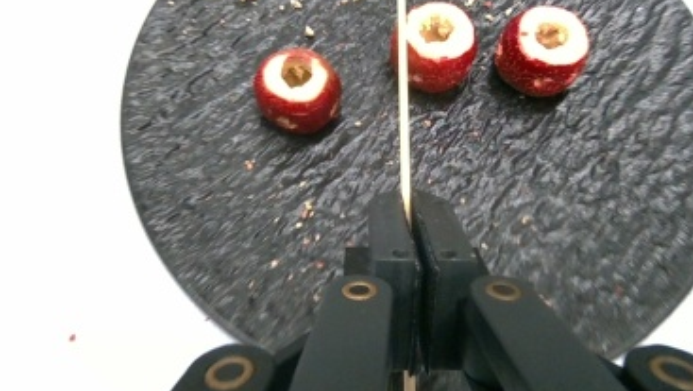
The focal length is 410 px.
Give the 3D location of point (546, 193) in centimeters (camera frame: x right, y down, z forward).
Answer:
(6.9, -0.1, 13.8)

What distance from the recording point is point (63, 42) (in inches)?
6.97

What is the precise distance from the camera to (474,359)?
7.0 centimetres

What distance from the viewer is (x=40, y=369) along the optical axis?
13.2cm

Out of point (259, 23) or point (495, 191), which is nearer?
point (495, 191)

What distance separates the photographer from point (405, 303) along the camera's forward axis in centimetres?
7.8

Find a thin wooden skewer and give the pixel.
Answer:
(401, 89)

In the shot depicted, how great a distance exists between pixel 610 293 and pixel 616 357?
2.1cm

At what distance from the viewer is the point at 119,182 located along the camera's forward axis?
154 mm

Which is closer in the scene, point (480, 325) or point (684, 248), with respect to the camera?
point (480, 325)

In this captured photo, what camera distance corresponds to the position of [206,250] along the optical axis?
0.407 ft

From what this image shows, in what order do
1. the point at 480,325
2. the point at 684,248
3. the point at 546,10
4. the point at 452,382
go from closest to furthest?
the point at 480,325 → the point at 452,382 → the point at 684,248 → the point at 546,10

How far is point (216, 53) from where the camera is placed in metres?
0.154

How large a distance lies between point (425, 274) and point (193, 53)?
12.1 centimetres

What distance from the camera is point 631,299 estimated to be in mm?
116

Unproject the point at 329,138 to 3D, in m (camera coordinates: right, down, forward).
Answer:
(-0.006, -0.020, 0.148)

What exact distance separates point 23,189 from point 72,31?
0.073 m

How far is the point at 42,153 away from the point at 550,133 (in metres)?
0.191
